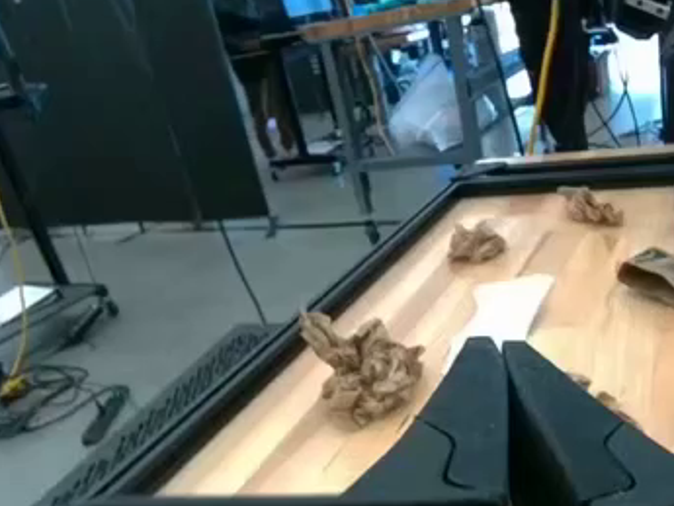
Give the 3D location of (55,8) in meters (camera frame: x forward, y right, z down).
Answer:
(3.742, -1.483, -1.314)

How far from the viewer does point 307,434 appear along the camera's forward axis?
1.388ft

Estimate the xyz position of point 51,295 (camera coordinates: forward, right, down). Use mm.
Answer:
(3183, -1286, 201)

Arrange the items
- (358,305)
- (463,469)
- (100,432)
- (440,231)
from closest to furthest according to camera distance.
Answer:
(463,469) < (358,305) < (440,231) < (100,432)

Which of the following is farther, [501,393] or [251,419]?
[251,419]

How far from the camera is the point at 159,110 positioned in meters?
3.770

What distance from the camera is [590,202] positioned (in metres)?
0.637

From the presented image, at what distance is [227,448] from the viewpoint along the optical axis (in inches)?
17.06

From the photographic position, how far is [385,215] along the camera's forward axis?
3.380 metres

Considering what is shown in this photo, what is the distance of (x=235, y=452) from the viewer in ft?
1.404

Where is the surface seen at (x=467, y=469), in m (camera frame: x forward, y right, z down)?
(0.061, 0.013, 0.021)

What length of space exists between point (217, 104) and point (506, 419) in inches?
145.00

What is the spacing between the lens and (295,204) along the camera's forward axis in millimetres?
4074

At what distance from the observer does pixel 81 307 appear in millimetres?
3237

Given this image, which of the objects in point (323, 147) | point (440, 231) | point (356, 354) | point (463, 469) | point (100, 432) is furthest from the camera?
point (323, 147)

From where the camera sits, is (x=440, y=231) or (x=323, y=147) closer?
(x=440, y=231)

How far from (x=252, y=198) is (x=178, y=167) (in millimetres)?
473

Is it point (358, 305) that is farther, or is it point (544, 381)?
point (358, 305)

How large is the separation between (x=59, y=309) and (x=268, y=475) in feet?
9.760

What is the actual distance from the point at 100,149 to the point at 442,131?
2.154m

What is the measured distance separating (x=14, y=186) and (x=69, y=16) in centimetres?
122.7

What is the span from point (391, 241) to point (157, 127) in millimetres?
3390

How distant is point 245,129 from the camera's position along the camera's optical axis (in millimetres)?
3604
